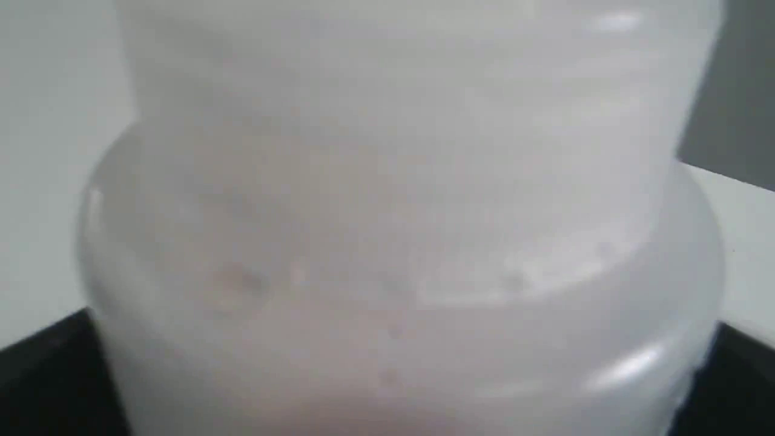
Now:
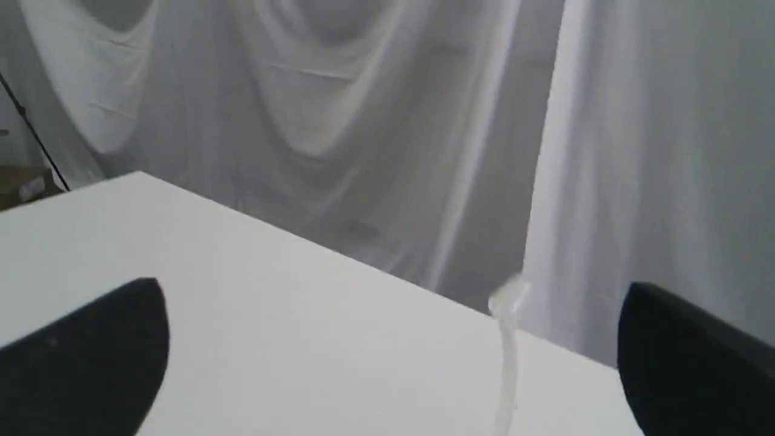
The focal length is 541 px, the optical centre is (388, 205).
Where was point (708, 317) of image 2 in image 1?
on the gripper
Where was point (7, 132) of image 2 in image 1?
out of view
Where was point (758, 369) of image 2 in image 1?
on the gripper
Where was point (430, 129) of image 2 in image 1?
out of view
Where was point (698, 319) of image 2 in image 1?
on the gripper
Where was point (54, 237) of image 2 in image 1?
out of view
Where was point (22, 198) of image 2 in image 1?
out of view
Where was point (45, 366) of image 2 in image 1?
on the gripper
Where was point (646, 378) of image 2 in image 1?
on the gripper
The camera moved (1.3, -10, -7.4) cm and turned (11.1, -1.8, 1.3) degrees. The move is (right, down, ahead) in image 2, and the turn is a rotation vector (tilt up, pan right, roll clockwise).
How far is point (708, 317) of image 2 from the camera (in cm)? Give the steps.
In image 1: it moves with the camera, so can't triangulate
Estimated depth ≈ 10.0 cm
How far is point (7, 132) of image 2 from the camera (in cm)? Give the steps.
In image 1: out of view, so can't triangulate
Estimated depth ≈ 246.5 cm
